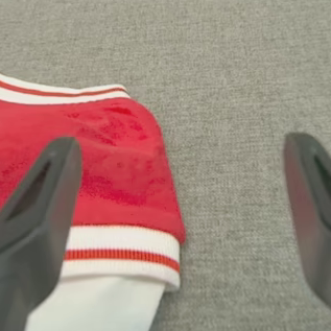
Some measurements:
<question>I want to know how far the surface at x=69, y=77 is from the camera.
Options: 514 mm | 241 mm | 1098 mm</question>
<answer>241 mm</answer>
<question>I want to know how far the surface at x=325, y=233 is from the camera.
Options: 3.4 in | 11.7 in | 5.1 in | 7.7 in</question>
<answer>3.4 in</answer>
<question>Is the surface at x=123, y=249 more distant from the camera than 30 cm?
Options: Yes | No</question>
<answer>No</answer>
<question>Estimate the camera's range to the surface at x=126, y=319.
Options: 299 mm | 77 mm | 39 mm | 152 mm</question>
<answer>152 mm</answer>
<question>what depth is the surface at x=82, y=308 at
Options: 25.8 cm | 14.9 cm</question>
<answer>14.9 cm</answer>
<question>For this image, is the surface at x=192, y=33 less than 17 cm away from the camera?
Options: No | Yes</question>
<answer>No</answer>
